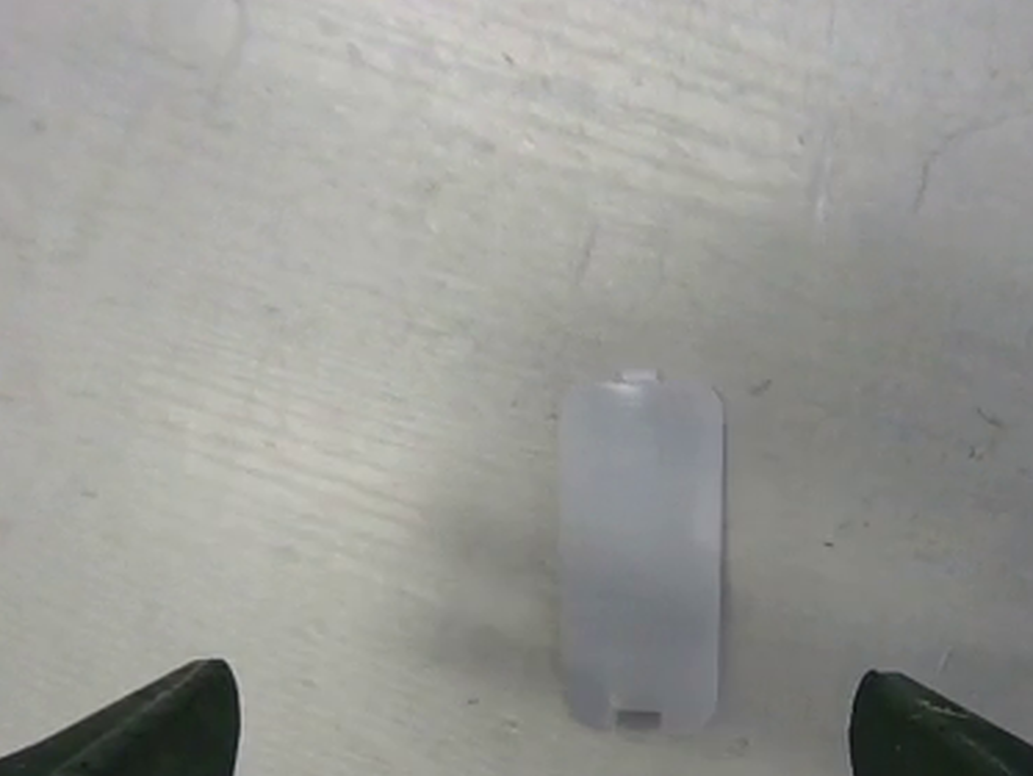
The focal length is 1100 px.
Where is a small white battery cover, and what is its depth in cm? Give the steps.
Position in the image: (643, 439)
Edge pixels: (642, 372), (642, 727)
Span in pixels = 727 - 372 = 355 px
True span: about 6.4 cm
Distance = focal length * true span / span in pixels = 1100 * 6.4 / 355 = 19.8 cm
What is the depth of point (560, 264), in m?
0.18
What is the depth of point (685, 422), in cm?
18.4
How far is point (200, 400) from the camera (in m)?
0.20
